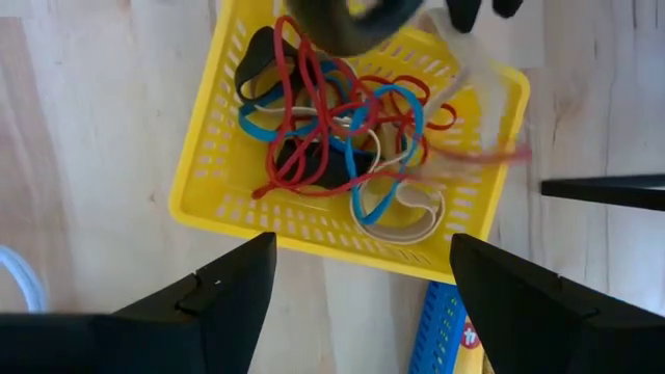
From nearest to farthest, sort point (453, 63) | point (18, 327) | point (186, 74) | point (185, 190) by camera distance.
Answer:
point (18, 327)
point (185, 190)
point (453, 63)
point (186, 74)

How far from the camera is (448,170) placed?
0.203 m

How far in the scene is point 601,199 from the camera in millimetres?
209

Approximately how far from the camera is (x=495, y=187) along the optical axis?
0.173 meters

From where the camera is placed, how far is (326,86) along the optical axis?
0.605 feet

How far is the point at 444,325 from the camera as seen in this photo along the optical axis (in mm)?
198

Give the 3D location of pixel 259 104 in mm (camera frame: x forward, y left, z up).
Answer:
(181, 39, 45)

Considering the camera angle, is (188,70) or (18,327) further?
(188,70)

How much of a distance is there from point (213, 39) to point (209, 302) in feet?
0.381

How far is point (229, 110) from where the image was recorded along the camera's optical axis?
171 millimetres

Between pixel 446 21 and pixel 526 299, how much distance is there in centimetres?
13.9

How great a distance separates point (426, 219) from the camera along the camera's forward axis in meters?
0.197

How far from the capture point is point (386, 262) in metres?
0.165

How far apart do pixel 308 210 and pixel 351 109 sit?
0.065 m

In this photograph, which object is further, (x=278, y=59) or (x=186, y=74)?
(x=186, y=74)

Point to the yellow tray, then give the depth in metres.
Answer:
[208,156], 0.160 metres

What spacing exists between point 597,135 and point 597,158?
0.057 feet

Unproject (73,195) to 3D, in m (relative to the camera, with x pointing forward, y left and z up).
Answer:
(0.183, 0.142, -0.004)
